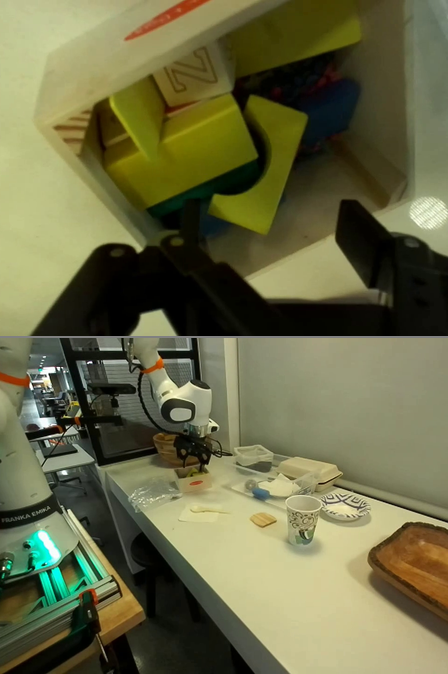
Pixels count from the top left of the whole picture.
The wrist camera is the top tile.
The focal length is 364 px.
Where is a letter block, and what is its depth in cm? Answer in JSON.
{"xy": [195, 74], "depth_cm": 14.4}
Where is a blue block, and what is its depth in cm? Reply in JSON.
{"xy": [330, 107], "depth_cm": 18.6}
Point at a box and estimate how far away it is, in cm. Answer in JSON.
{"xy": [105, 65], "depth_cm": 12.4}
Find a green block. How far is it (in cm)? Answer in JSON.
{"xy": [204, 189], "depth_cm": 17.2}
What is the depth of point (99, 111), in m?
0.15
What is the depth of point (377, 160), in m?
0.20
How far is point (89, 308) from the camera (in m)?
0.09
